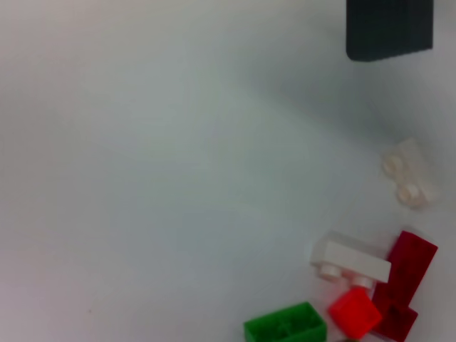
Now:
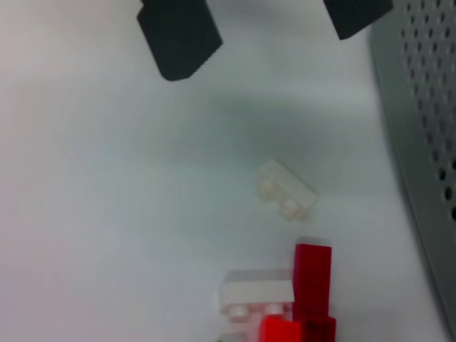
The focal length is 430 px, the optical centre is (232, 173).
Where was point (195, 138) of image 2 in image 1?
[341, 88]
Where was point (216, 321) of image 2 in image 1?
[305, 270]
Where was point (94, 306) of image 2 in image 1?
[204, 212]
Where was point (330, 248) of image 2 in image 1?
[436, 247]
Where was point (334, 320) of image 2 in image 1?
[416, 314]
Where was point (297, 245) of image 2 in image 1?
[403, 232]
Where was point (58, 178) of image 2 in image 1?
[205, 81]
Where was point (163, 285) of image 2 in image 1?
[268, 218]
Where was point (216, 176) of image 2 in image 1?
[349, 134]
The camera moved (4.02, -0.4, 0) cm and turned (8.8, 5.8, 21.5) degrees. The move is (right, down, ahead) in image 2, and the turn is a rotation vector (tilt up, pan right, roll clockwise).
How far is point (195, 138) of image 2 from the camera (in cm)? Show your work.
Same point in image 1: (341, 88)
Lens distortion: small
Without the rotation = (341, 88) rotated by (-8.8, -5.8, -21.5) degrees = (270, 130)
Shift in x = 270 − 195 = 75 px
Pixels from centre = 270 − 232 = 38 px
Depth = (focal length × move right − pixels from centre × move ahead) / shift = (430 × 4.02 − 38 × 0) / 75 = (1728.6 − 0) / 75 = 1728.6 / 75 = 23.0 cm
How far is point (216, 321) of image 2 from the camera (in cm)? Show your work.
Same point in image 1: (305, 270)
Lens distortion: small
Without the rotation = (305, 270) rotated by (-8.8, -5.8, -21.5) degrees = (307, 312)
Shift in x = 307 − 216 = 91 px
Pixels from centre = 307 − 232 = 75 px
Depth = (focal length × move right − pixels from centre × move ahead) / shift = (430 × 4.02 − 75 × 0) / 91 = (1728.6 − 0) / 91 = 1728.6 / 91 = 19.0 cm
